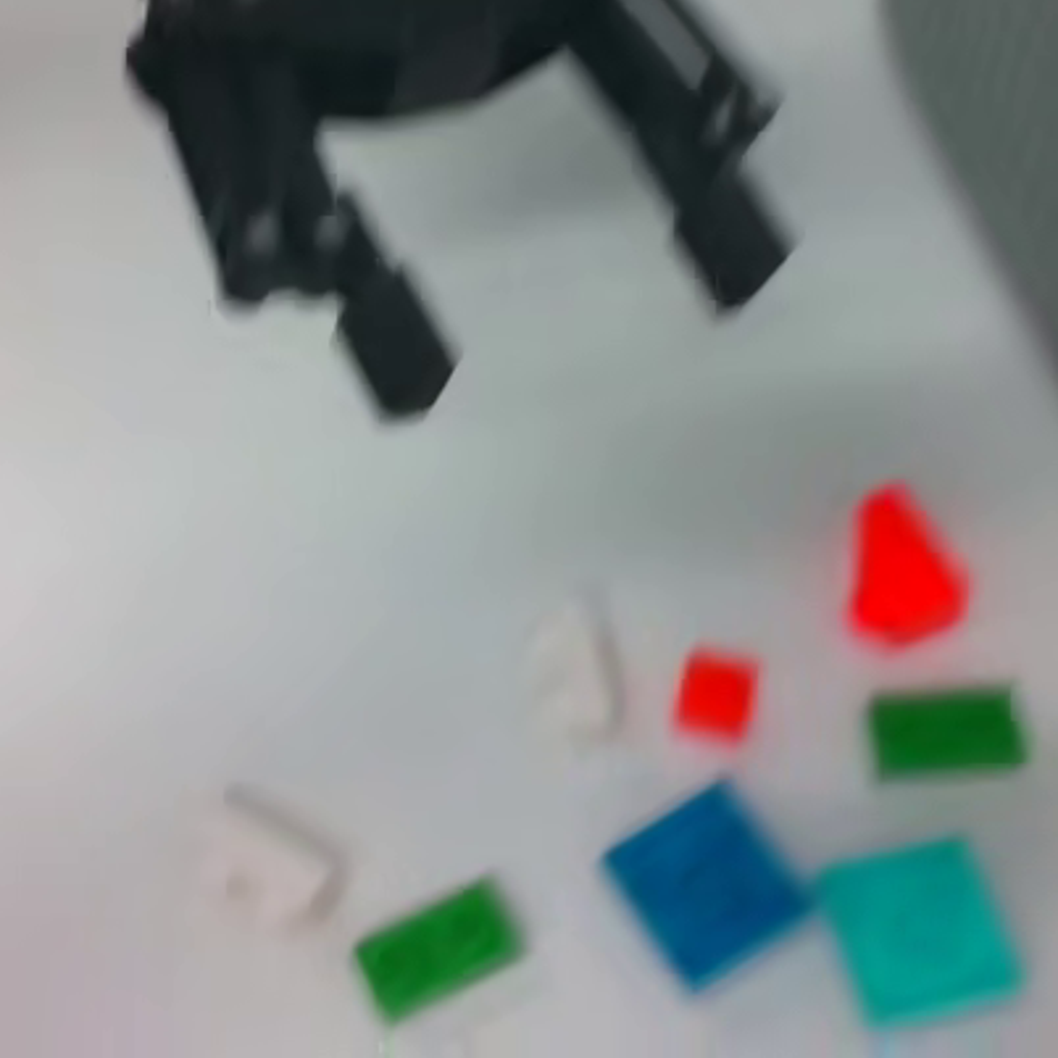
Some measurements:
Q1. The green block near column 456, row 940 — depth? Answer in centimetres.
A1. 31 centimetres, roughly.

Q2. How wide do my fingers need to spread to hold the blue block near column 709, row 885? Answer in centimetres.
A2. I'd say 3 centimetres.

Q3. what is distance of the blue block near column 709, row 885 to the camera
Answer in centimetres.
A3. Roughly 31 centimetres from the viewpoint.

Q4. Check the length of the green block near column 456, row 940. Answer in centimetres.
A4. Estimated 3 centimetres.

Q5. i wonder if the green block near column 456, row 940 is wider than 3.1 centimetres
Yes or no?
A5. No

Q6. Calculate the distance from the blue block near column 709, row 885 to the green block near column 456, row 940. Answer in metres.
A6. Around 0.05 metres.

